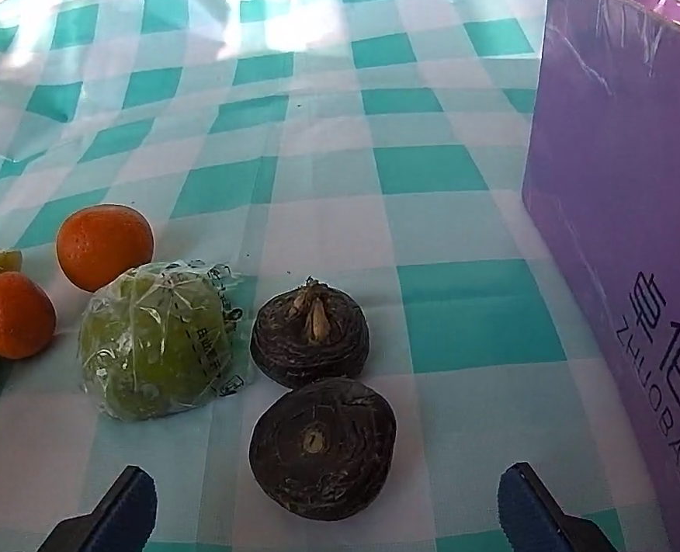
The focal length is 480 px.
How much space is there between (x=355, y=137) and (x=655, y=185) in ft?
0.72

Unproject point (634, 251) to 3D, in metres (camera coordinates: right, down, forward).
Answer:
(0.084, -0.010, 0.118)

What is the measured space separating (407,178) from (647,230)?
0.16 meters

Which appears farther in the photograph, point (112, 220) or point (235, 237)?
point (235, 237)

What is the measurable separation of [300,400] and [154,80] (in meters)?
0.43

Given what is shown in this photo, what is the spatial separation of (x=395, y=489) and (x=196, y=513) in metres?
0.06

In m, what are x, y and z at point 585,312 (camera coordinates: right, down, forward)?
(0.093, 0.011, 0.165)

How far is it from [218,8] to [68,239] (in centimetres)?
39.3

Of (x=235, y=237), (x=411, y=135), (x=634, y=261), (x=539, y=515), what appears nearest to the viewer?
(x=539, y=515)

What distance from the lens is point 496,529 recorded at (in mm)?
113

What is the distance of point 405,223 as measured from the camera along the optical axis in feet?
0.73

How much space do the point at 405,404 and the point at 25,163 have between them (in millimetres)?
395

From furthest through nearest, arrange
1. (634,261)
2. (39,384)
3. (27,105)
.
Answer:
(27,105) → (39,384) → (634,261)

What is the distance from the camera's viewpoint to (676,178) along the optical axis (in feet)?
0.30

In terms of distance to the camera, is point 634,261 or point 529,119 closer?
point 634,261

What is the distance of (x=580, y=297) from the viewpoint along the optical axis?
168 mm

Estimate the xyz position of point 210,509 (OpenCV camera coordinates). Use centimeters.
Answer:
(-3.8, 6.7, 12.4)

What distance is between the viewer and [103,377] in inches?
5.51

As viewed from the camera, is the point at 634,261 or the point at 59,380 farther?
the point at 59,380

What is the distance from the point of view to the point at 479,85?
365 millimetres

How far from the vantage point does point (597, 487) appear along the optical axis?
11.8 centimetres

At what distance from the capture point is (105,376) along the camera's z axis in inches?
5.49

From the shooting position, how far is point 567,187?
0.17 metres
